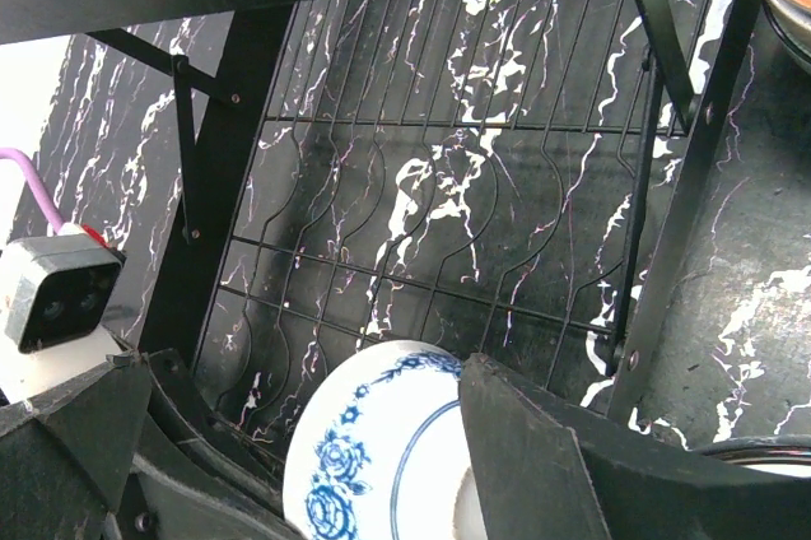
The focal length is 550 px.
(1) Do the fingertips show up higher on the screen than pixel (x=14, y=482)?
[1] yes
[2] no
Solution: 1
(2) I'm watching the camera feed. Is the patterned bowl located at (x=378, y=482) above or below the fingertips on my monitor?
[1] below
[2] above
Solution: 1
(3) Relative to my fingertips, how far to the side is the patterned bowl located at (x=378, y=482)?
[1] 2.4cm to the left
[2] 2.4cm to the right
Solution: 2
